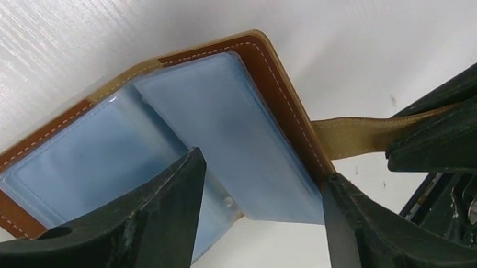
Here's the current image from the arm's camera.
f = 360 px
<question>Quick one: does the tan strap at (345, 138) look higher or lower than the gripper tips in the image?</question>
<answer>higher</answer>
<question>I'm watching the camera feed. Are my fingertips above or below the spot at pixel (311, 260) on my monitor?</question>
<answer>above</answer>
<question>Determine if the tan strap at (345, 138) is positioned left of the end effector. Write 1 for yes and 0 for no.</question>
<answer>0</answer>
